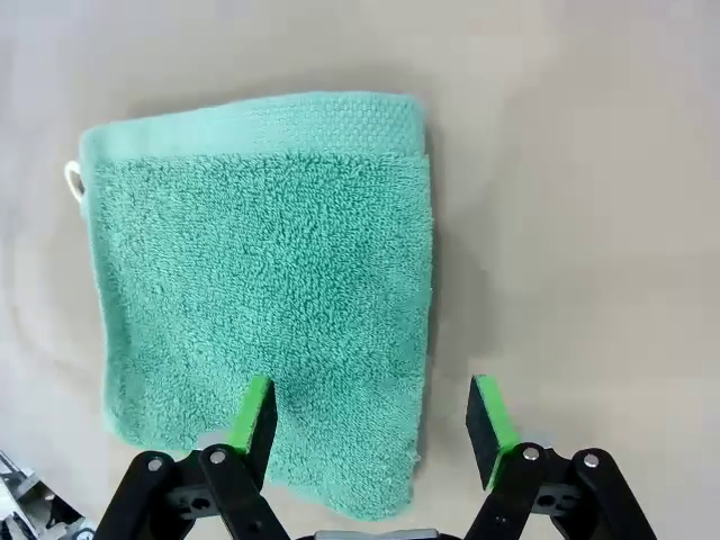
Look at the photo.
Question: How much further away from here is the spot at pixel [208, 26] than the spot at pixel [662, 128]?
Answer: Something like 38 mm.

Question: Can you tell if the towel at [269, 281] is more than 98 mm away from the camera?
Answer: Yes

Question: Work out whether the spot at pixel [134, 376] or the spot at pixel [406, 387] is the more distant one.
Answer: The more distant is the spot at pixel [134, 376].

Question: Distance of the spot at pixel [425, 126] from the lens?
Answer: I'd estimate 139 mm.

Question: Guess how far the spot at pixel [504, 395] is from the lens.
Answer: Somewhere near 160 mm.

